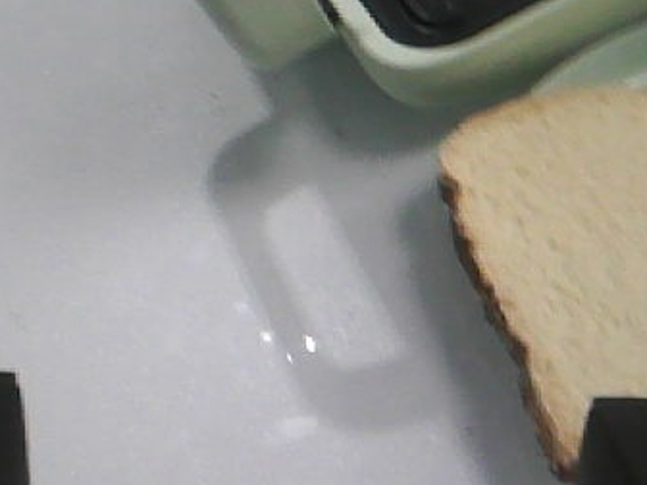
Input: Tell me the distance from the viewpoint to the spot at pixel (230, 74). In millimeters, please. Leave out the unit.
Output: 448
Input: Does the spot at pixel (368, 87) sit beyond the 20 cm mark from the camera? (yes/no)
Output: yes
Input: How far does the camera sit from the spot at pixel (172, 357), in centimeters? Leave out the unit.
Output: 37.0
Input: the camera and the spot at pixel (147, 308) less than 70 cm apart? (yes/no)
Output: yes
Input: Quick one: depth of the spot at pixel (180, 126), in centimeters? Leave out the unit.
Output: 43.9
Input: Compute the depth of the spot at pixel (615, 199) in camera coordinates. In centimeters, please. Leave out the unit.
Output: 32.4
